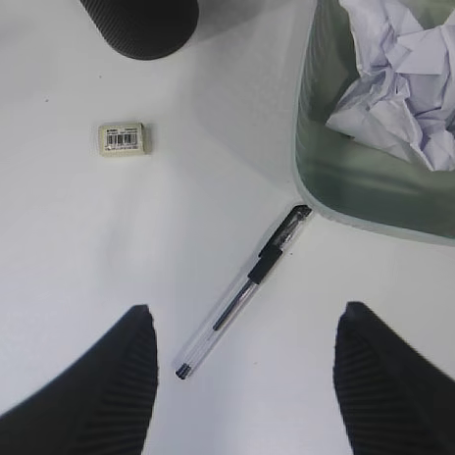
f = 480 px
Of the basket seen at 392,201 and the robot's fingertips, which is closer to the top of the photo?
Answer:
the basket seen at 392,201
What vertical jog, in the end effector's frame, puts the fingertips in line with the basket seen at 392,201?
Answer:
down: 0.061 m
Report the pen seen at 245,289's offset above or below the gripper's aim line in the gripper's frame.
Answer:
down: 0.119 m
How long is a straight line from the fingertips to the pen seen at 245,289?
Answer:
0.229 m
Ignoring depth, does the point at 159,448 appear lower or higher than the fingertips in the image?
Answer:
lower
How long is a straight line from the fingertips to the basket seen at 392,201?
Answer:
0.255 m
